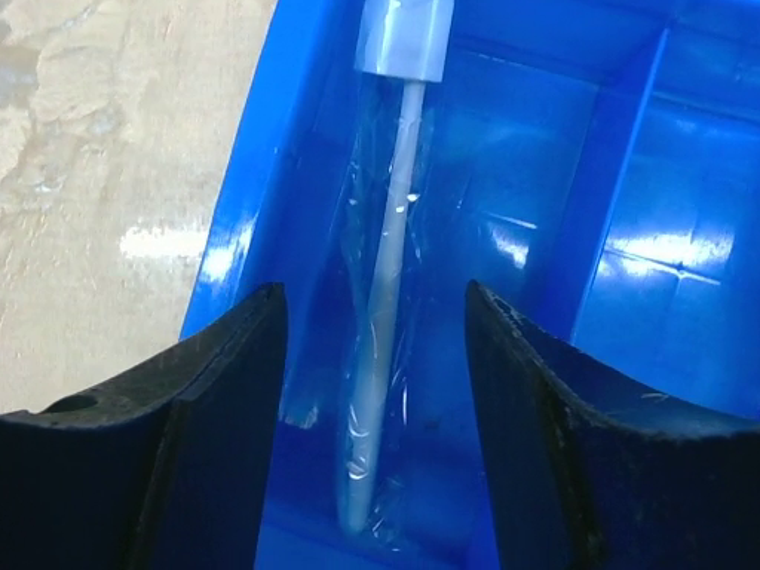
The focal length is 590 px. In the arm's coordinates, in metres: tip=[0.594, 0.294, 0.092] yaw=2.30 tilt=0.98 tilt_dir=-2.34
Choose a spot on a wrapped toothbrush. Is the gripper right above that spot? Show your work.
Wrapped toothbrush: at (389, 239)
Where the gripper would land: (381, 294)
Offset right in the image ≈ 0.003 m
Offset up in the image ≈ 0.015 m
Image right, in the arm's axes = (cos(yaw), sin(yaw)) = (cos(2.30), sin(2.30)) = (-0.666, 0.746)
Image up, in the arm's axes = (-sin(yaw), cos(yaw)) = (-0.746, -0.666)
Move = offset right · image right + offset up · image up = 0.003 · (-0.666, 0.746) + 0.015 · (-0.746, -0.666) = (-0.013, -0.008) m
New position = tip + move = (0.594, 0.294) + (-0.013, -0.008) = (0.581, 0.286) m
Length of the move = √((-0.013)² + (-0.008)²) = 0.015 m
Lined up (within 0.02 m)? 0.015 < 0.02, so yes
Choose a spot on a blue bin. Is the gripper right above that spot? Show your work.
Blue bin: at (282, 83)
Where the gripper would land: (381, 294)
Offset right in the image ≈ -0.019 m
Offset up in the image ≈ 0.049 m
Image right, in the arm's axes = (cos(yaw), sin(yaw)) = (cos(2.30), sin(2.30)) = (-0.666, 0.746)
Image up, in the arm's axes = (-sin(yaw), cos(yaw)) = (-0.746, -0.666)
Move = offset right · image right + offset up · image up = -0.019 · (-0.666, 0.746) + 0.049 · (-0.746, -0.666) = (-0.024, -0.047) m
New position = tip + move = (0.594, 0.294) + (-0.024, -0.047) = (0.570, 0.247) m
Length of the move = √((-0.024)² + (-0.047)²) = 0.053 m
Lined up (within 0.02 m)? 0.053 ≥ 0.02, so no
